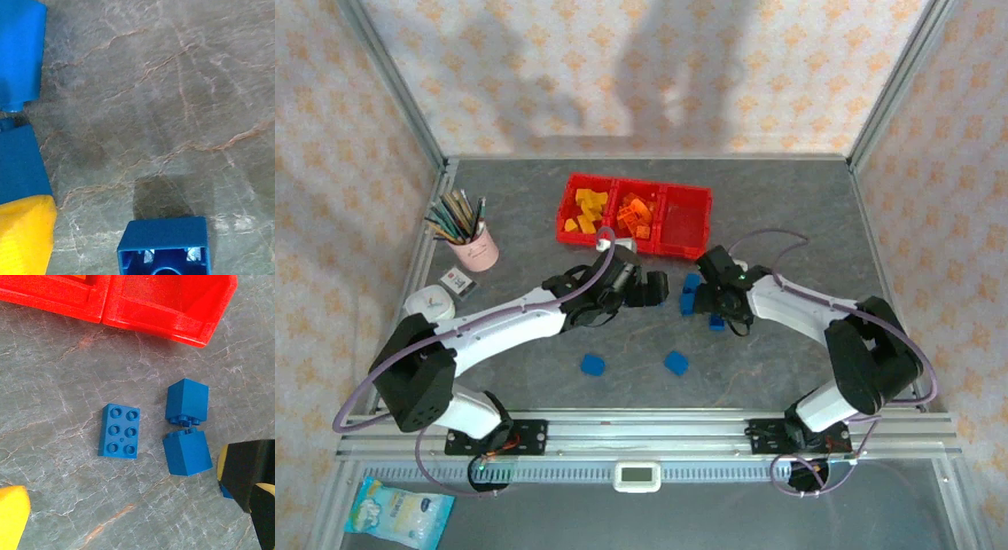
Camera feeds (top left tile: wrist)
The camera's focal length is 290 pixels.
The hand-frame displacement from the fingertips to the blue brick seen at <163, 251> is 4 millimetres left, 24 millimetres down and 3 millimetres forward.
